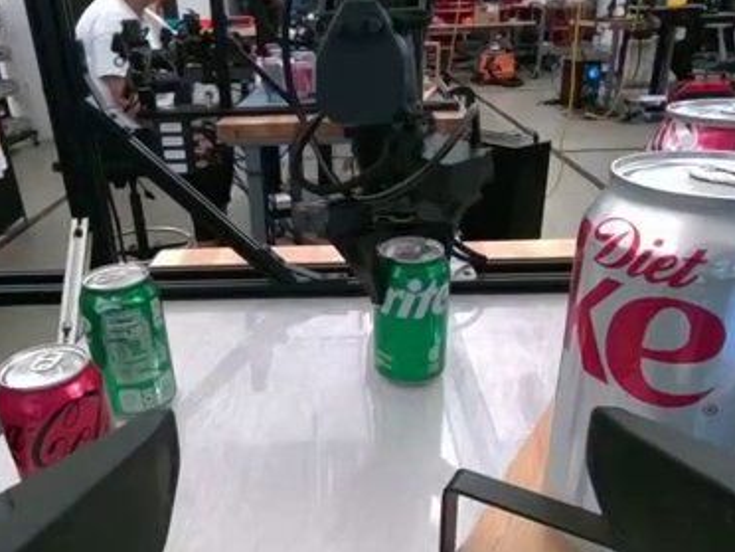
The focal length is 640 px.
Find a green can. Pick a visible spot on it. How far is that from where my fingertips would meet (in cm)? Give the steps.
Where the fingertips would meet: pixel (393, 452), depth ≈ 10.9 cm
Green can: pixel (409, 317), depth ≈ 56.5 cm
Ahead = object depth - fingertip depth = 56.5 - 10.9 = 45.6 cm
Right of the fingertips ≈ 5.9 cm
Down from the fingertips ≈ -4.1 cm
Distance = sqrt(ahead^2 + right^2 + down^2) = sqrt(45.6^2 + 5.9^2 + (-4.1)^2) = 46.2 cm
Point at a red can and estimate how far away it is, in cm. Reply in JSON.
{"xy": [48, 398], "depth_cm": 38.4}
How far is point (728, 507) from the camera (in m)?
0.074
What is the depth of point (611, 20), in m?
5.292
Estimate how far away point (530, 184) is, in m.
2.929
